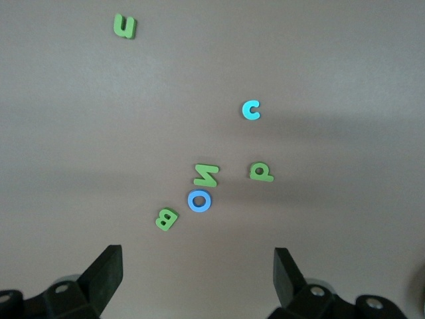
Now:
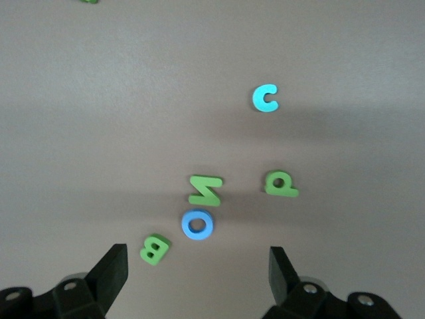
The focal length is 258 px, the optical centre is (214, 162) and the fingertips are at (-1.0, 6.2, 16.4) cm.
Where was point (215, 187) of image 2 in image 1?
[213, 173]
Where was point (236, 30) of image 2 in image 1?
[232, 61]
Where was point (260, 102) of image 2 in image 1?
[247, 112]
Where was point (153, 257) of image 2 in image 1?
[165, 225]
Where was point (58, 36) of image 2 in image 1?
[104, 60]
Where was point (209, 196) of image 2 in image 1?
[208, 179]
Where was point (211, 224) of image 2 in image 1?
[209, 200]
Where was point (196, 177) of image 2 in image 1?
[199, 165]
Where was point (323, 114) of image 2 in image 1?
[294, 122]
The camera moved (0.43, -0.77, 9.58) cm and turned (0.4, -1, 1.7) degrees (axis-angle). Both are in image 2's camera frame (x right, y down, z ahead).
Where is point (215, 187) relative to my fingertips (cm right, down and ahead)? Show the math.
Same point in image 1: (213, 173)
Lens distortion: small
With the camera's turn undone = (213, 173) rotated by (-0.4, 1, -1.7) degrees = (218, 175)
Disparity in y = 175 − 187 = -12 px
Pixels from centre = 175 − 162 = 13 px
Depth = (focal length × move down − pixels from centre × move ahead) ÷ disparity = (258 × (-0.77) − 13 × 9.58) ÷ (-12) = (-198.66 − 124.54) ÷ (-12) = -323.2 ÷ (-12) = 26.9 cm
Right of the camera = (x − centre x) × depth ÷ focal length = (215 − 214) × 26.9 ÷ 258 = 0.1 cm
Down from the camera = (y − centre y) × depth ÷ focal length = (187 − 162) × 26.9 ÷ 258 = 2.6 cm
Offset = (right, down, depth) − fingertips = (0.1, 2.6, 26.9) − (-1.0, 6.2, 16.4) = (1.1, -3.6, 10.5) cm
Between the fingers? no
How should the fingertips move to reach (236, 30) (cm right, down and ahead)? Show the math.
Same point in image 1: (232, 61)
Lens distortion: small
With the camera's turn undone = (232, 61) rotated by (-0.4, 1, -1.7) degrees = (233, 62)
Disparity in y = 62 − 30 = 32 px
Pixels from centre = 62 − 162 = -100 px
Depth = (focal length × move down − pixels from centre × move ahead) ÷ disparity = (258 × (-0.77) − (-100) × 9.58) ÷ 32 = (-198.66 − (-958)) ÷ 32 = 759.34 ÷ 32 = 23.7 cm
Right of the camera = (x − centre x) × depth ÷ focal length = (236 − 214) × 23.7 ÷ 258 = 2.0 cm
Down from the camera = (y − centre y) × depth ÷ focal length = (30 − 162) × 23.7 ÷ 258 = -12.1 cm
Offset = (right, down, depth) − fingertips = (2.0, -12.1, 23.7) − (-1.0, 6.2, 16.4) = (3.0, -18.3, 7.3) cm
Between the fingers? no
